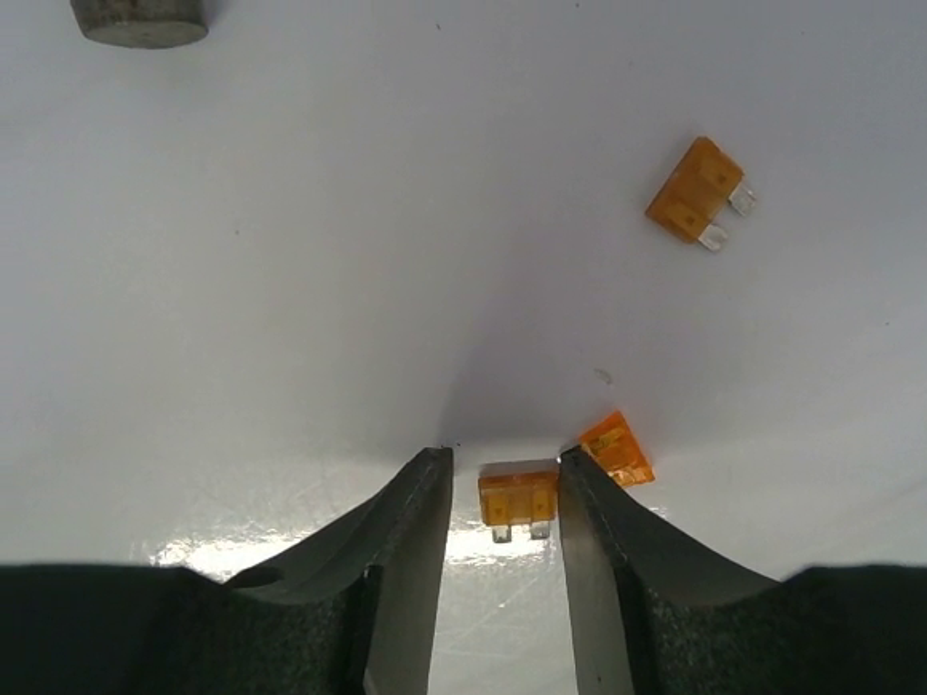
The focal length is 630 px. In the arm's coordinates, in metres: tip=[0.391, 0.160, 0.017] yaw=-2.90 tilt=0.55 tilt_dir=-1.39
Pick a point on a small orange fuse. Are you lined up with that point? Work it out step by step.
Small orange fuse: at (517, 494)
Spot straight below the gripper: (492, 458)
Error right in the image ≈ 0.006 m
Error up in the image ≈ -0.008 m
Image right, in the arm's axes = (cos(yaw), sin(yaw)) = (cos(-2.90), sin(-2.90)) = (-0.971, -0.239)
Image up, in the arm's axes = (-sin(yaw), cos(yaw)) = (0.239, -0.971)
Move = error right × image right + error up × image up = 0.006 × (-0.971, -0.239) + (-0.008) × (0.239, -0.971) = (-0.008, 0.006) m
Goal = tip + move = (0.391, 0.160) + (-0.008, 0.006) = (0.383, 0.166) m
Distance to move = √((-0.008)² + 0.006²) = 0.010 m
Lined up (within 0.02 m)? 0.010 < 0.02, so yes
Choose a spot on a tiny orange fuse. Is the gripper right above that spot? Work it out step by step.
Tiny orange fuse: at (705, 182)
Spot straight below the gripper: (492, 458)
Error right in the image ≈ 0.046 m
Error up in the image ≈ 0.064 m
Image right, in the arm's axes = (cos(yaw), sin(yaw)) = (cos(-2.90), sin(-2.90)) = (-0.971, -0.239)
Image up, in the arm's axes = (-sin(yaw), cos(yaw)) = (0.239, -0.971)
Move = error right × image right + error up × image up = 0.046 × (-0.971, -0.239) + 0.064 × (0.239, -0.971) = (-0.029, -0.073) m
Goal = tip + move = (0.391, 0.160) + (-0.029, -0.073) = (0.362, 0.087) m
Distance to move = √((-0.029)² + (-0.073)²) = 0.079 m
Lined up (within 0.02 m)? 0.079 ≥ 0.02, so no
